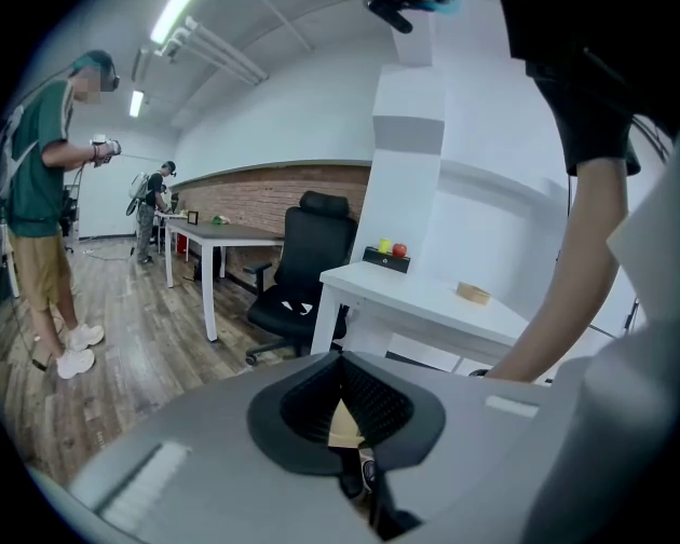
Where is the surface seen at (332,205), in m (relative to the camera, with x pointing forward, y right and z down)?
(1.128, -0.050, -0.480)

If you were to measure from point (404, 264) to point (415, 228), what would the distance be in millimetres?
264

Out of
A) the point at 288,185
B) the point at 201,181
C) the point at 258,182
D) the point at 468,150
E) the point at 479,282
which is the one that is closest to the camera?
the point at 468,150

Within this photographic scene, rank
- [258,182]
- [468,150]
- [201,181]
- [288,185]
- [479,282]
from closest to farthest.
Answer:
1. [468,150]
2. [479,282]
3. [288,185]
4. [258,182]
5. [201,181]

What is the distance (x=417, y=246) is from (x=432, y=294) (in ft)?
1.535

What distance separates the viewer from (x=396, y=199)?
0.918 m

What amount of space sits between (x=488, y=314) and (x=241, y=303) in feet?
6.271

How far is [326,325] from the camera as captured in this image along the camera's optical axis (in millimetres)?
520

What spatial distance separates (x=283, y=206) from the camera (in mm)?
1505

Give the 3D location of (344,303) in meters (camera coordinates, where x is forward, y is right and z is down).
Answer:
(0.478, 0.014, 0.094)

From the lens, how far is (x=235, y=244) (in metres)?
0.974

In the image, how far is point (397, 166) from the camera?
0.883m

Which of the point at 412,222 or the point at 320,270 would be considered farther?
the point at 320,270

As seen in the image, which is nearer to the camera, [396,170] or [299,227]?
[396,170]

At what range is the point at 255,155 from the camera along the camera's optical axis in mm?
1416

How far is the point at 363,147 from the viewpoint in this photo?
3.277ft

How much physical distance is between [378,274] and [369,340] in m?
0.655

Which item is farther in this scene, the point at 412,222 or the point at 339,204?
the point at 339,204

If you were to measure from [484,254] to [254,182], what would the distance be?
2.300 m

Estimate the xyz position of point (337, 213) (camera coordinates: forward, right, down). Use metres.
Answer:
(1.141, -0.019, -0.426)

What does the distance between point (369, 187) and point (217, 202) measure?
2.318m

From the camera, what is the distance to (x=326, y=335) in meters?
0.531

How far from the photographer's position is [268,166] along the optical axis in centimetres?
144.8
